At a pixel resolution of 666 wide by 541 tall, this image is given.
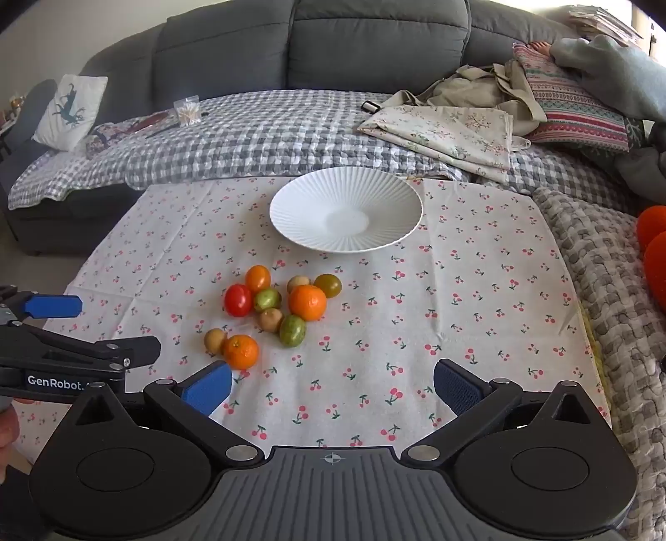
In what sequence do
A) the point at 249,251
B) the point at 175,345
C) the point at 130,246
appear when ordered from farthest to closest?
1. the point at 130,246
2. the point at 249,251
3. the point at 175,345

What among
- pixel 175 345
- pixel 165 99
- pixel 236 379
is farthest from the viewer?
pixel 165 99

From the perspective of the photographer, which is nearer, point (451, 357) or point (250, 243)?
point (451, 357)

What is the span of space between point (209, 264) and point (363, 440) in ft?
1.03

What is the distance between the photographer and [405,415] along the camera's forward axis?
0.860 ft

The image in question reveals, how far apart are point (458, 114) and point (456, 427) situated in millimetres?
719

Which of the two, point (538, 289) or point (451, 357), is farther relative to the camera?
point (538, 289)

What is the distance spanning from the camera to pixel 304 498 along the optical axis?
4.5 centimetres

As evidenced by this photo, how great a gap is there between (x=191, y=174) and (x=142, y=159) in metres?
0.17

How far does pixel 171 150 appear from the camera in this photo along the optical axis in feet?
1.91

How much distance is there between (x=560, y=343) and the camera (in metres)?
0.28

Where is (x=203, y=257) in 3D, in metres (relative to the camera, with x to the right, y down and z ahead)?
(-0.192, -0.044, 0.428)

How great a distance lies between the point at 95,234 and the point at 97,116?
0.72 metres

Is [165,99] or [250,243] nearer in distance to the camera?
[250,243]

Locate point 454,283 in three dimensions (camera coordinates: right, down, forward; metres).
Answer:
(0.150, -0.005, 0.368)

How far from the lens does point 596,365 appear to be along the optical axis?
25.2 cm

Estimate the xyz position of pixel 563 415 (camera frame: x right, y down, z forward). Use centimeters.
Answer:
(6.7, 3.7, 6.7)

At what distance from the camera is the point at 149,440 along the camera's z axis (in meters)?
0.05

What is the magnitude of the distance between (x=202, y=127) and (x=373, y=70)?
21.20 inches

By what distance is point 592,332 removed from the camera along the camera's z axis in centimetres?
27.9

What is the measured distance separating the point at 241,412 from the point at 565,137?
760 millimetres

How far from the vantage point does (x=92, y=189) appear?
62.6 centimetres

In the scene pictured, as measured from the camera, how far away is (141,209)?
0.54 m
